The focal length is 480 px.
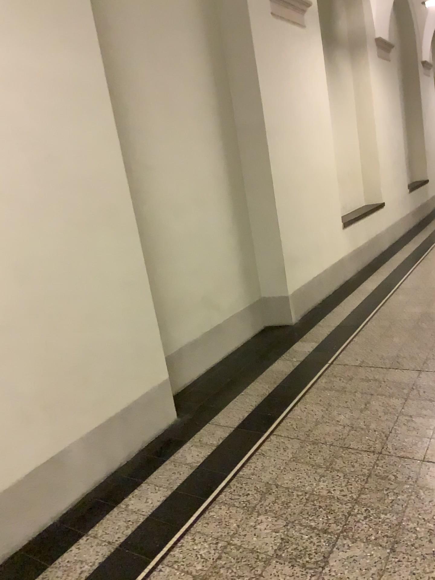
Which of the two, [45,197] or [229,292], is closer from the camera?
[45,197]

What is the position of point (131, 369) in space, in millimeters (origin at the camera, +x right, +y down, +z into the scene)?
(-497, 501, 2818)

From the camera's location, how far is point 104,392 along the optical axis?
263 centimetres

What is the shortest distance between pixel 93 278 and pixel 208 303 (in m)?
1.50

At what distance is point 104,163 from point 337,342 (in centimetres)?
237

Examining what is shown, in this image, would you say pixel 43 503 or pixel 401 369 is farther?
pixel 401 369

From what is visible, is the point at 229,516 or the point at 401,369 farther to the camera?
the point at 401,369

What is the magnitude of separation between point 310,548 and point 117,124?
8.56 feet

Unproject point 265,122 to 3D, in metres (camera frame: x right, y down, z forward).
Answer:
(0.43, -1.42, 4.24)

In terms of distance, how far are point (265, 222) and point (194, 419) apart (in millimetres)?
2056

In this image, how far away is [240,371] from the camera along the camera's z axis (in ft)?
12.2

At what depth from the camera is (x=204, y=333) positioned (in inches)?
153

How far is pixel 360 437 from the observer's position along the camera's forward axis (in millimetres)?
2557

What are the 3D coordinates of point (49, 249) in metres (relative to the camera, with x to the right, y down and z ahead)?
(-0.81, -0.17, 2.34)

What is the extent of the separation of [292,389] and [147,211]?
158cm

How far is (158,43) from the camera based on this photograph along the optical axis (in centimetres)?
345

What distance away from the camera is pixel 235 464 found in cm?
252

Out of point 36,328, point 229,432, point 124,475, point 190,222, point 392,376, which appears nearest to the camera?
point 36,328

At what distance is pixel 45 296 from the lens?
231 centimetres

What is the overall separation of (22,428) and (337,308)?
11.2 feet

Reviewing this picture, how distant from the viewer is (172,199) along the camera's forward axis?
3.57 meters

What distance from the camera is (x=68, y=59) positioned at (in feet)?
8.06

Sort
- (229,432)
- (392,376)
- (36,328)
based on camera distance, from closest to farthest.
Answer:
1. (36,328)
2. (229,432)
3. (392,376)
